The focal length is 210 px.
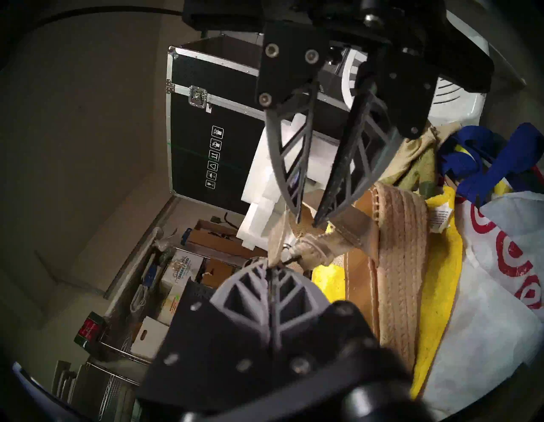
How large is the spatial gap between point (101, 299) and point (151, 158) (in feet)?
7.86

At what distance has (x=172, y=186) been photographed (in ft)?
5.24

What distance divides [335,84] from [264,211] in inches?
35.52

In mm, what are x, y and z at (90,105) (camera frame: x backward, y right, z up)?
(-1900, -2012, 1156)

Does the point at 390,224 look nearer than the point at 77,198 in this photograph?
Yes

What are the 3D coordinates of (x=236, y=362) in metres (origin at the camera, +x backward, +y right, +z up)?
(-0.053, -0.010, -0.042)

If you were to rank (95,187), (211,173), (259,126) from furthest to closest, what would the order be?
(95,187), (211,173), (259,126)

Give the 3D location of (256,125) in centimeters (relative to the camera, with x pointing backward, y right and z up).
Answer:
(-115.8, -8.1, 47.7)

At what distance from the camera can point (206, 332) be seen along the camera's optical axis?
6.3 cm

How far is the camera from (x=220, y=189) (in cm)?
153.5

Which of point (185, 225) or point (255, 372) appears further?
point (185, 225)

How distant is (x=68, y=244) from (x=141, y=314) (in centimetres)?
135.3

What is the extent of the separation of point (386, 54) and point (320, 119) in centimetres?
112.2

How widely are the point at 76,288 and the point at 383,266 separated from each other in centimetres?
300.3

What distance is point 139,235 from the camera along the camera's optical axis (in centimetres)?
264.5

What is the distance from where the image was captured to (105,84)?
198.2 centimetres

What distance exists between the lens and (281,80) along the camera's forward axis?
7.8 centimetres

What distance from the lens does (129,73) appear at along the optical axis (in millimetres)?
2262

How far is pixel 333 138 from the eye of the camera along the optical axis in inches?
44.13

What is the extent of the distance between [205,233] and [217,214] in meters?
0.45

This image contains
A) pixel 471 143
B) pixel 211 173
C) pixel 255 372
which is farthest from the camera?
pixel 211 173

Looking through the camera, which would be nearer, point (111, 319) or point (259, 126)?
point (259, 126)

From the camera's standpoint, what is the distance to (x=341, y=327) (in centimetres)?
6.5
